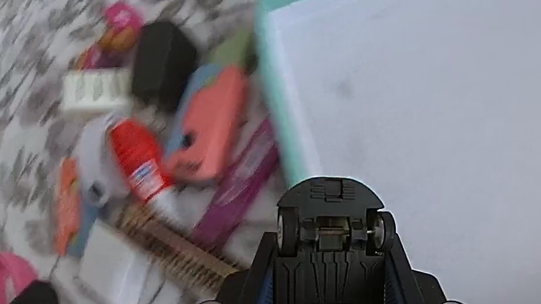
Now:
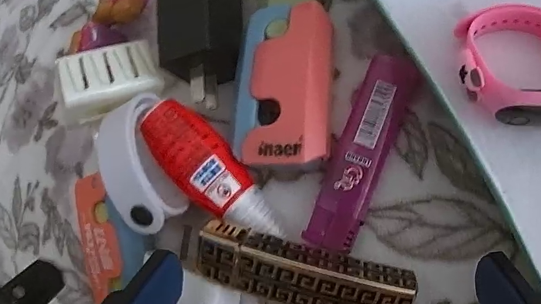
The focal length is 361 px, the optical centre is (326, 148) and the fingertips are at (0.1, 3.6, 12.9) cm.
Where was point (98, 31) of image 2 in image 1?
[100, 54]
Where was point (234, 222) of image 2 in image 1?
[150, 209]
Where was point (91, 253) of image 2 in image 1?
[62, 214]
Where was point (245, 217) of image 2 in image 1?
[160, 207]
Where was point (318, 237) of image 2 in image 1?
[201, 231]
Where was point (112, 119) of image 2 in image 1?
[92, 124]
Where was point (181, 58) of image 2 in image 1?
[142, 92]
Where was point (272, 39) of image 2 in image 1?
[206, 89]
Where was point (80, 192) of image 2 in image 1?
[63, 169]
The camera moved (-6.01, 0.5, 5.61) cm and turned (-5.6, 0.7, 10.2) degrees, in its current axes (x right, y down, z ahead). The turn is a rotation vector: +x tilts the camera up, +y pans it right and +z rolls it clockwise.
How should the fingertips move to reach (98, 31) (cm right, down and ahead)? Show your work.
Match in image 1: (100, 54)
Lens distortion: too large to triangulate
Depth by eye ≈ 16.6 cm
Right of the camera ≈ -12.8 cm
Down from the camera ≈ -6.6 cm
Offset = (right, down, depth) - fingertips = (-12.8, -6.6, 16.6) - (0.1, 3.6, 12.9) = (-12.9, -10.2, 3.7) cm
Would the fingertips close on that exact spot? no
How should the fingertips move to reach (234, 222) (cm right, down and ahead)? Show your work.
Match in image 1: (150, 209)
Lens distortion: too large to triangulate
Depth by eye ≈ 13.6 cm
Right of the camera ≈ -3.6 cm
Down from the camera ≈ 2.9 cm
Offset = (right, down, depth) - fingertips = (-3.6, 2.9, 13.6) - (0.1, 3.6, 12.9) = (-3.7, -0.7, 0.7) cm
Would the fingertips close on that exact spot? maybe
